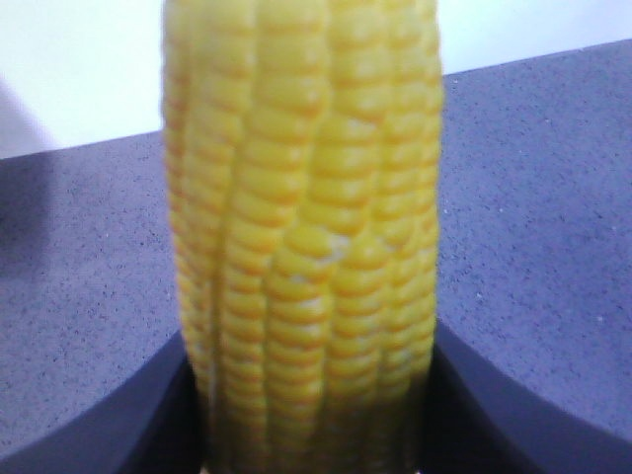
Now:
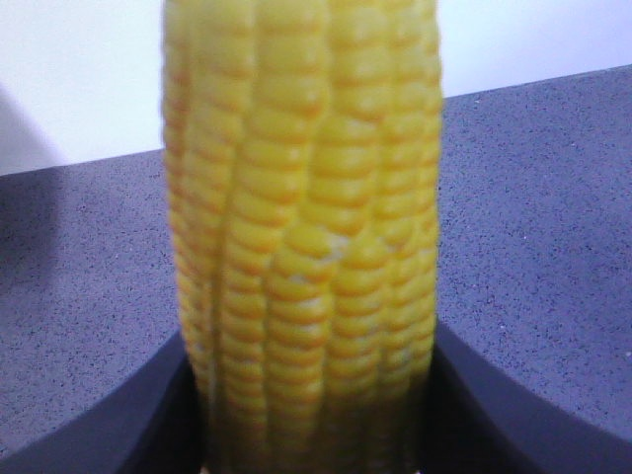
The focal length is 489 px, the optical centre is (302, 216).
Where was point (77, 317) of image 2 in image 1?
[69, 294]
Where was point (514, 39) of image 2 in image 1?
[490, 19]
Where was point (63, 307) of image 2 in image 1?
[55, 285]
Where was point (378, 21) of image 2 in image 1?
moved
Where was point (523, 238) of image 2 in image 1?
[500, 211]
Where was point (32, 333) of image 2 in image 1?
[24, 310]
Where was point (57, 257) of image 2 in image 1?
[49, 237]
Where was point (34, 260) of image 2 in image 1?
[26, 241]
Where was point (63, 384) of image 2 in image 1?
[56, 359]
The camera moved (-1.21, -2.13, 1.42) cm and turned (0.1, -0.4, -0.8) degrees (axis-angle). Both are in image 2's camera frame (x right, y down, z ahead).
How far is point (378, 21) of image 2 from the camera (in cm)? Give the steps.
Match in image 1: it moved, so can't triangulate
Depth ~ 6.9 cm
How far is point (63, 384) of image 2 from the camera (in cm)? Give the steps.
Match in image 1: (56, 359)
Lens distortion: small
With the camera's turn undone = (56, 359) rotated by (-0.1, 0.4, 0.8) degrees = (58, 356)
Shift in y = 356 - 384 = -28 px
Pixels from centre = 356 - 216 = 140 px
Depth = (focal length * move down - pixels from centre * move ahead) / shift = (489 * (-2.13) - 140 * 1.42) / (-28) = (-1041.57 - 198.8) / (-28) = -1240.37 / (-28) = 44.3 cm
